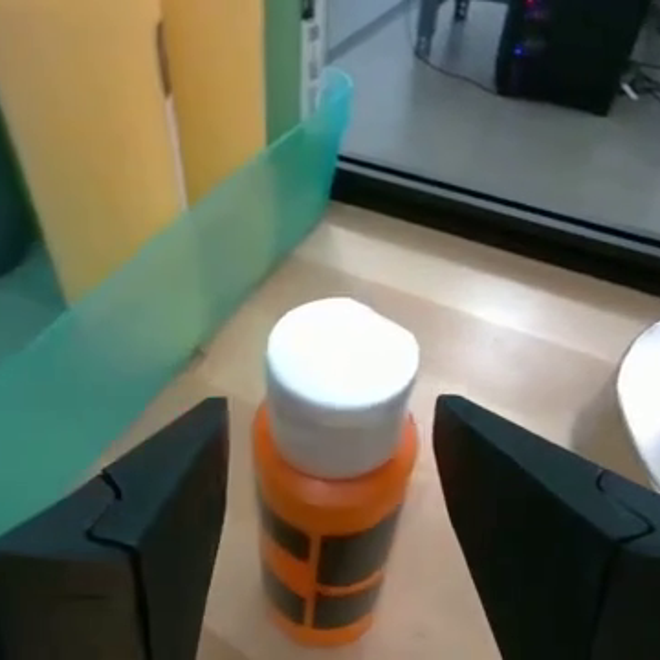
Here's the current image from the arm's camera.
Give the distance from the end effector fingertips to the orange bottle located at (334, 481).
About 1 centimeter
